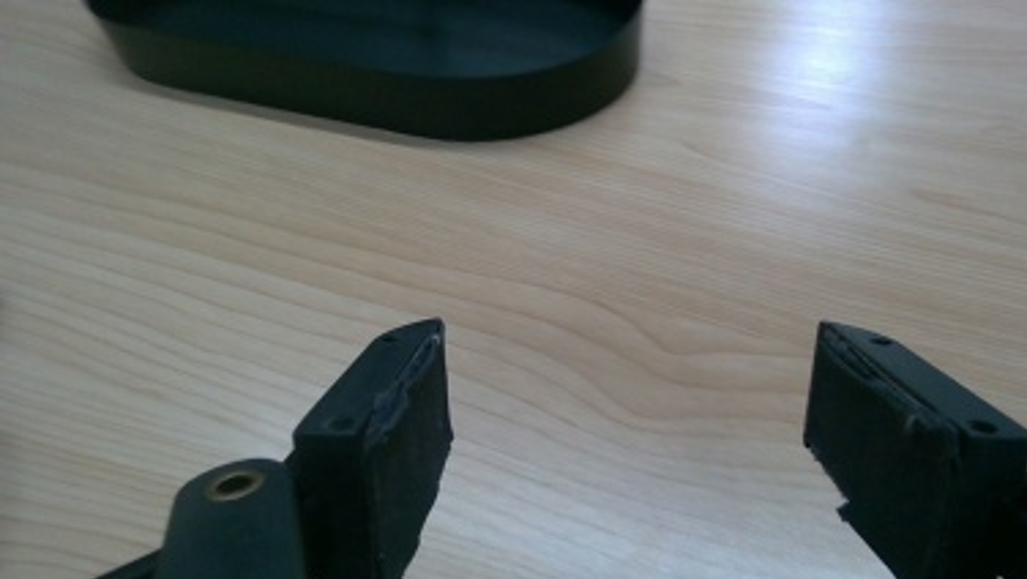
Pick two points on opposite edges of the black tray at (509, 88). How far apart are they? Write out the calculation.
Real size ~ 25.0 cm
Edge pixels: (132, 69), (635, 69)
Apparent size = 635 - 132 = 503 px
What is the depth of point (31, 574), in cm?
14.6
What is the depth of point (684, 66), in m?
0.297
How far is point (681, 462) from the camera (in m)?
0.163
